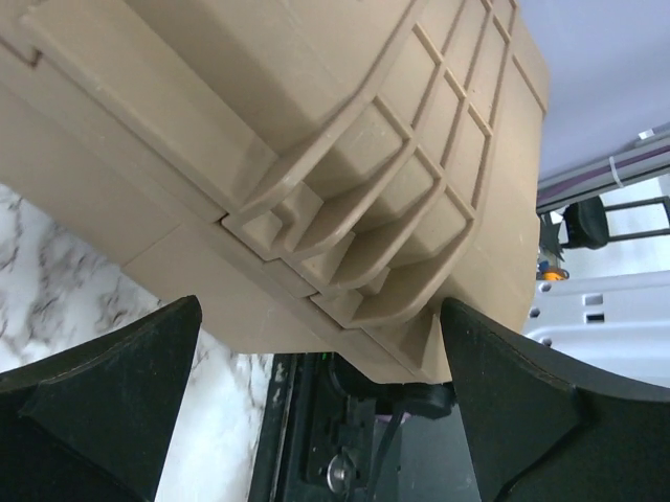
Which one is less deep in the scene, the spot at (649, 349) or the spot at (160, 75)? the spot at (160, 75)
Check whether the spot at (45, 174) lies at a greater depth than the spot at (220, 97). yes
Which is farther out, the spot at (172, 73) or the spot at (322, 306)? the spot at (322, 306)
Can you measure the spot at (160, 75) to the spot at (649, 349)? about 231 millimetres
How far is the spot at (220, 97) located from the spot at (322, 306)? about 68 millimetres
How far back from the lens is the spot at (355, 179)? about 119 millimetres
